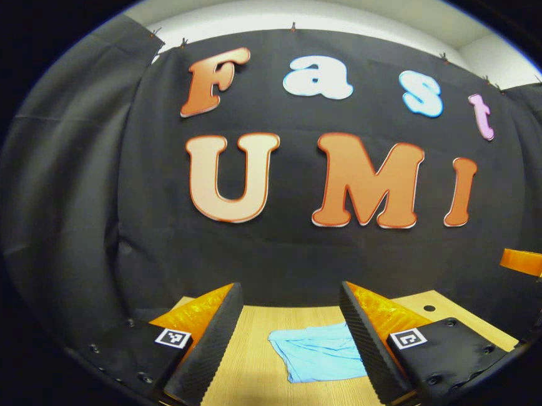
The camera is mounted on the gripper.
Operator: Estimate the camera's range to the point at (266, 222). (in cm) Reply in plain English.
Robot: The distance from the camera to the point at (266, 222) is 65.5 cm.
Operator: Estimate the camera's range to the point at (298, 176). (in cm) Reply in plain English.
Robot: The distance from the camera to the point at (298, 176) is 62.5 cm.
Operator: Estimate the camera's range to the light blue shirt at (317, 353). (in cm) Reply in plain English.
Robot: The distance from the camera to the light blue shirt at (317, 353) is 41.3 cm.
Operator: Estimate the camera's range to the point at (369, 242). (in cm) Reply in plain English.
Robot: The distance from the camera to the point at (369, 242) is 62.9 cm.
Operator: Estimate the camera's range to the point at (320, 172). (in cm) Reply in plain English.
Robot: The distance from the camera to the point at (320, 172) is 61.5 cm.
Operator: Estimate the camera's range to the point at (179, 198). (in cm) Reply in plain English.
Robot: The distance from the camera to the point at (179, 198) is 67.3 cm.
